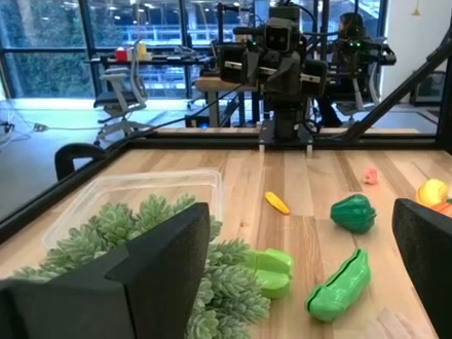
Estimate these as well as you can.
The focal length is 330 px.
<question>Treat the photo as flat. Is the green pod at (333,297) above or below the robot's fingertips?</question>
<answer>below</answer>
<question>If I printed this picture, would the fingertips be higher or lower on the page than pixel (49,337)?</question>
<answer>higher</answer>
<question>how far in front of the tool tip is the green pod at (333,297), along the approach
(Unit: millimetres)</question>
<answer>about 139 mm</answer>
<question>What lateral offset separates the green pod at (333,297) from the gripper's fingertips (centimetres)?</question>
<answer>right 4.6 cm</answer>
